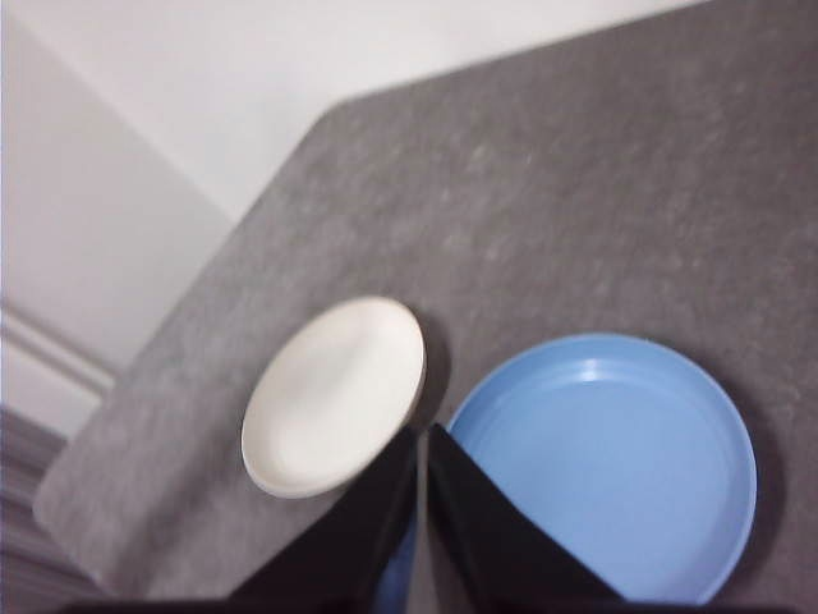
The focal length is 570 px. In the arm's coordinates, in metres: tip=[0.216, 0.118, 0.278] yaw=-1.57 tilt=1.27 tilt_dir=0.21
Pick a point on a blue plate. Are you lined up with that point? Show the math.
Blue plate: pixel (606, 435)
Where the gripper would land, going straight down: below the image
Offset right in the image ≈ -0.013 m
Offset up in the image ≈ 0.151 m
Image right, in the arm's axes = (cos(yaw), sin(yaw)) = (cos(-1.57), sin(-1.57)) = (0.001, -1.000)
Image up, in the arm's axes = (-sin(yaw), cos(yaw)) = (1.000, 0.001)
Move = offset right * image right + offset up * image up = -0.013 * (0.001, -1.000) + 0.151 * (1.000, 0.001) = (0.151, 0.013) m
Goal = tip + move = (0.216, 0.118) + (0.151, 0.013) = (0.367, 0.131) m
Distance to move = sqrt(0.151^2 + 0.013^2) = 0.152 m
Lined up (within 0.02 m)? 0.152 >= 0.02, so no
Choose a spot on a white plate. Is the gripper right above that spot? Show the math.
White plate: pixel (336, 393)
Where the gripper would land, going straight down: below the image
Offset right in the image ≈ -0.241 m
Offset up in the image ≈ 0.272 m
Image right, in the arm's axes = (cos(yaw), sin(yaw)) = (cos(-1.57), sin(-1.57)) = (0.001, -1.000)
Image up, in the arm's axes = (-sin(yaw), cos(yaw)) = (1.000, 0.001)
Move = offset right * image right + offset up * image up = -0.241 * (0.001, -1.000) + 0.272 * (1.000, 0.001) = (0.272, 0.241) m
Goal = tip + move = (0.216, 0.118) + (0.272, 0.241) = (0.488, 0.359) m
Distance to move = sqrt(0.272^2 + 0.241^2) = 0.363 m
Lined up (within 0.02 m)? 0.363 >= 0.02, so no
